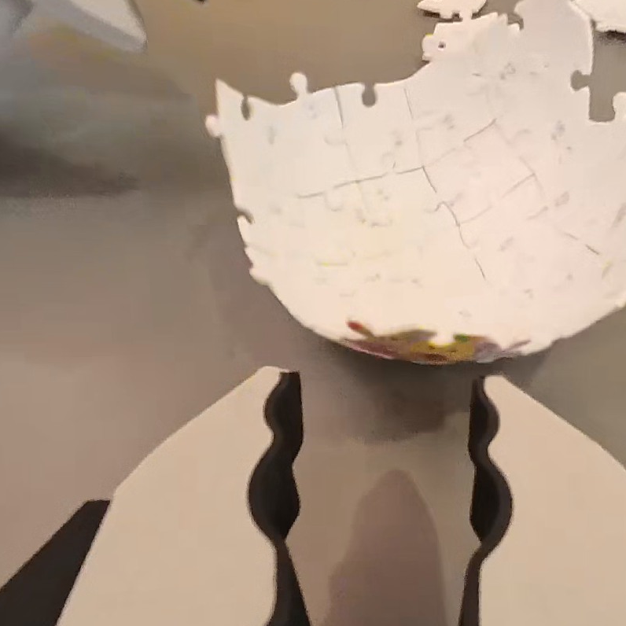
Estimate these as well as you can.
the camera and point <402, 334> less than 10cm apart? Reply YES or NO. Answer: NO
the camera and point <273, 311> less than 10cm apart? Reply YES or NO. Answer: NO
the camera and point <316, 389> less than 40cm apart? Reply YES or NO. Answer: YES
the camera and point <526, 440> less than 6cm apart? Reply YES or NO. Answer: NO
